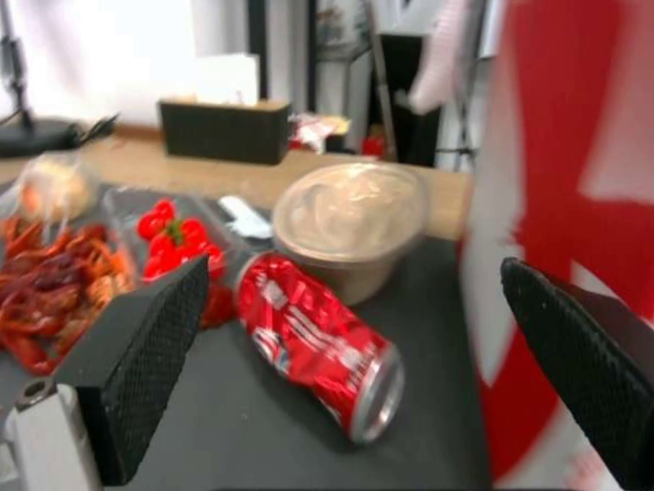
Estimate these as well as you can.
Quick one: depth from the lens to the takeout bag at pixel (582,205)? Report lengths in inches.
5.4 in

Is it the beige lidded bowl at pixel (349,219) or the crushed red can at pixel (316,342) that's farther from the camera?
the beige lidded bowl

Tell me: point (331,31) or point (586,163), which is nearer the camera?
point (586,163)

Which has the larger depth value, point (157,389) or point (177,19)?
point (177,19)

